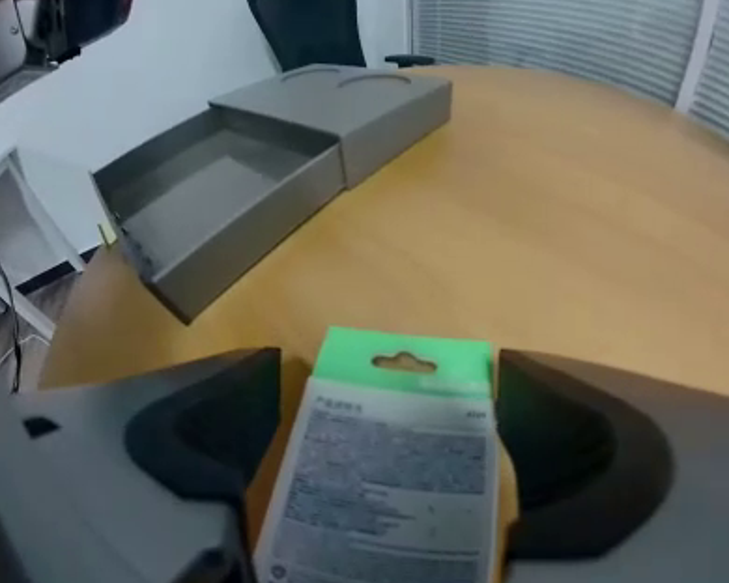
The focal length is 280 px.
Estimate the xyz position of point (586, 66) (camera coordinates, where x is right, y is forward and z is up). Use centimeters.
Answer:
(58.0, 44.9, 54.2)

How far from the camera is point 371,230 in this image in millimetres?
193

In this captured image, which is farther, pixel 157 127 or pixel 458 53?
pixel 157 127

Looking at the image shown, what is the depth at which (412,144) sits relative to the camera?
0.256m

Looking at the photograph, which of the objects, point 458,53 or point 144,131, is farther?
point 144,131

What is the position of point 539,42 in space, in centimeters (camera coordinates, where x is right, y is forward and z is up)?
(50.0, 50.4, 67.1)

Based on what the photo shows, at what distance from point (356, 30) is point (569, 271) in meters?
1.358

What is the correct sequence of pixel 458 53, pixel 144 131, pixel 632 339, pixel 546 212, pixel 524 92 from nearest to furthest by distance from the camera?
pixel 632 339
pixel 546 212
pixel 524 92
pixel 458 53
pixel 144 131

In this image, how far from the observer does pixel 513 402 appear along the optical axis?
81 millimetres

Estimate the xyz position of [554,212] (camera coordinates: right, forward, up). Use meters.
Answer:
(0.144, 0.182, 0.053)

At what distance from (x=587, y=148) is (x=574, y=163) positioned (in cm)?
5.2

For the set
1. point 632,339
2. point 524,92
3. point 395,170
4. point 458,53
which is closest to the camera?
point 632,339

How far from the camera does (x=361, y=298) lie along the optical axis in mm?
163

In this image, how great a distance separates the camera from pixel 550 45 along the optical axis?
487 mm

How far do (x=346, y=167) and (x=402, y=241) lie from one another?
0.079 metres

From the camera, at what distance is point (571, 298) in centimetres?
14.2

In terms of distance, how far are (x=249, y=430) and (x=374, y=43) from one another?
1577 millimetres

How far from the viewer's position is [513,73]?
1.393ft

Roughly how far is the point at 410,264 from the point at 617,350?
126 millimetres

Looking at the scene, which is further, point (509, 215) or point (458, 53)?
point (458, 53)

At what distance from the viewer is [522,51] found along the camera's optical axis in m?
0.565

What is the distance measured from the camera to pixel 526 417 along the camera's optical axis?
74mm

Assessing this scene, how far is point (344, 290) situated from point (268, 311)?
46mm
